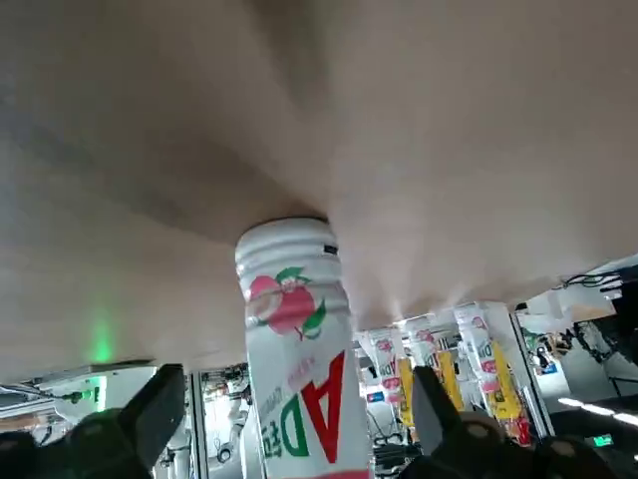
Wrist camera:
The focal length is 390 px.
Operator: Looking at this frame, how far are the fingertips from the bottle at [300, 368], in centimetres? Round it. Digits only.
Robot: 4
